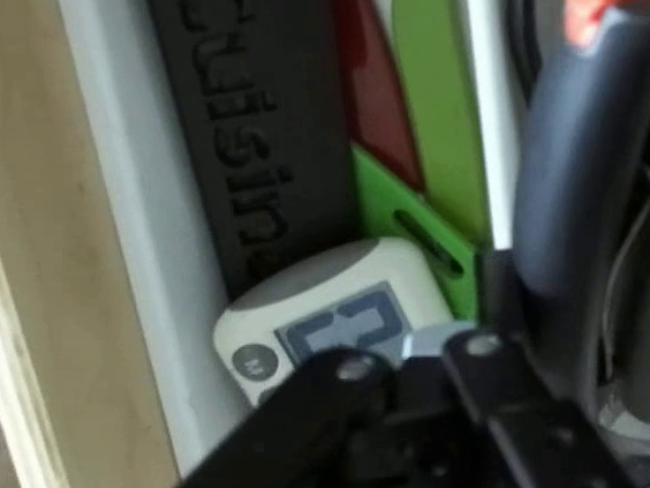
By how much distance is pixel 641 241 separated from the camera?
0.14 metres

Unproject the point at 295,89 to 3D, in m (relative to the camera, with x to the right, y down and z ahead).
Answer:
(-0.007, -0.040, 0.220)

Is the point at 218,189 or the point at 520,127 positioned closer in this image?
the point at 520,127

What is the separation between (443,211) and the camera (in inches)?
9.24

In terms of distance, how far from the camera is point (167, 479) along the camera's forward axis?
0.25 metres

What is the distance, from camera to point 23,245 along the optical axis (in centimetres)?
19.6

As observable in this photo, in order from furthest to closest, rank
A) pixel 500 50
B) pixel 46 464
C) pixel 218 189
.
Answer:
pixel 218 189 → pixel 46 464 → pixel 500 50

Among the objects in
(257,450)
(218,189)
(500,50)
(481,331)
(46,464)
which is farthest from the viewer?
(218,189)

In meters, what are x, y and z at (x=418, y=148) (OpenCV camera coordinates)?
(0.026, -0.026, 0.230)

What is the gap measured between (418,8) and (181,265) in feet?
0.30

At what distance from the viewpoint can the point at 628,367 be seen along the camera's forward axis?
159 mm

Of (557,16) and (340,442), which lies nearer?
(340,442)

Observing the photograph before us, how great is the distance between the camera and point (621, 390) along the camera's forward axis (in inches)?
6.42

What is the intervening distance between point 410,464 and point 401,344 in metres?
0.12

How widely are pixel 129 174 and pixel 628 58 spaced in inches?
5.40

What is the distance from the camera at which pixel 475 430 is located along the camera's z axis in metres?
0.10

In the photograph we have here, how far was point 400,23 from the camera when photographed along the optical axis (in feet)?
0.71

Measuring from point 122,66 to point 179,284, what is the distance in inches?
2.32

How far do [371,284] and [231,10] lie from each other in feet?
0.26

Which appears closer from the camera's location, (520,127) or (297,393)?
(297,393)

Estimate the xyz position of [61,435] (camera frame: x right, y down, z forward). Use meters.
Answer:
(-0.059, 0.044, 0.208)

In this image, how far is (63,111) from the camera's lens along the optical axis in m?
0.21
